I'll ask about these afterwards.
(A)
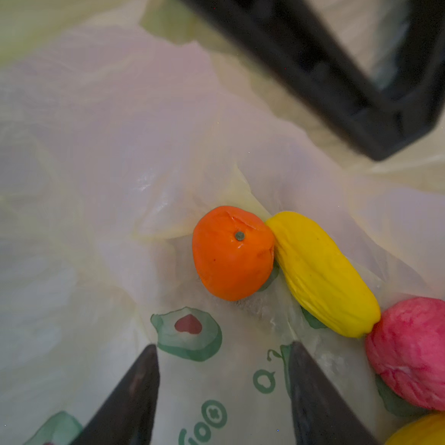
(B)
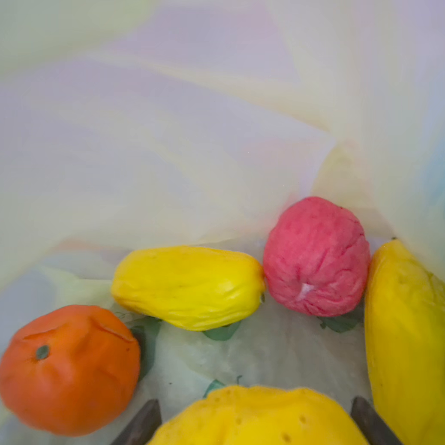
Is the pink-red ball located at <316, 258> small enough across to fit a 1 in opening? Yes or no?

no

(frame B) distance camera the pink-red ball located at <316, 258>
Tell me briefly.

Roughly 6.2 in from the viewpoint.

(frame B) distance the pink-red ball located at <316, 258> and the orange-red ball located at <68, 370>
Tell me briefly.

About 5.9 in apart.

